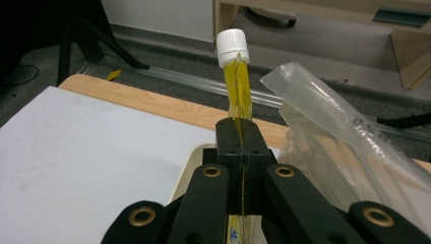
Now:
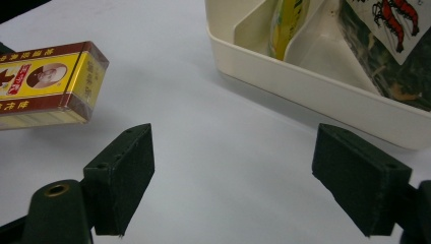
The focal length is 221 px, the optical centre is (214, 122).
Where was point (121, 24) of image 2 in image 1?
[57, 206]
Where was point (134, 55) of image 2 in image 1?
out of view
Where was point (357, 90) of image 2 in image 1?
out of view
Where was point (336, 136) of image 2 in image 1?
on the gripper
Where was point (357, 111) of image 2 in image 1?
out of view
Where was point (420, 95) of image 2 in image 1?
out of view
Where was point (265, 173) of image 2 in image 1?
out of view
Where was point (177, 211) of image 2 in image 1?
out of view
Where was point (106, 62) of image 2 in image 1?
out of view
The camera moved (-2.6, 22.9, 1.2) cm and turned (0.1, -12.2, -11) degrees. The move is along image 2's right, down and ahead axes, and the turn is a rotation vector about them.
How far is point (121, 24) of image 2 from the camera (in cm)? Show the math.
Match in image 1: (57, 206)
Lens distortion: small
With the camera's turn undone = (57, 206) rotated by (-0.1, 12.2, 11) degrees = (108, 173)
Disparity in y = 173 - 24 = 149 px
Pixels from centre = 173 - 122 = 51 px
Depth = (focal length * move down - pixels from centre * move ahead) / disparity = (221 * 22.9 - 51 * 1.2) / 149 = (5060.9 - 61.2) / 149 = 4999.7 / 149 = 33.6 cm
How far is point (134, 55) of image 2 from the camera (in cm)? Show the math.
Match in image 1: out of view, so can't triangulate
Depth: about 28.6 cm
